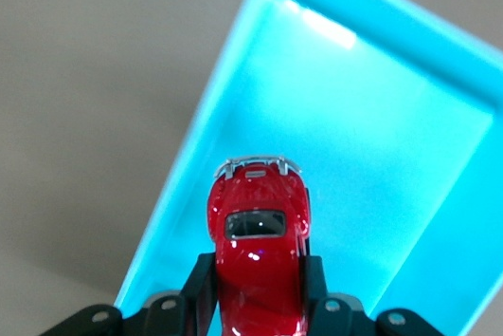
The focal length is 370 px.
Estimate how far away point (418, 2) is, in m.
0.31
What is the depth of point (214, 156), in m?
0.34
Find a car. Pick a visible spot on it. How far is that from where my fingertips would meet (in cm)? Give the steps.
Where the fingertips would meet: pixel (262, 277), depth ≈ 16.4 cm
Car: pixel (258, 198), depth ≈ 15.3 cm
Forward = object depth - fingertip depth = 15.3 - 16.4 = -1.1 cm
Right of the fingertips ≈ -0.1 cm
Down from the fingertips ≈ -3.7 cm
Total distance = √(forward² + right² + down²) = √((-1.1)² + (-0.1)² + (-3.7)²) = 3.9 cm
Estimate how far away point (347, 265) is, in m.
0.37
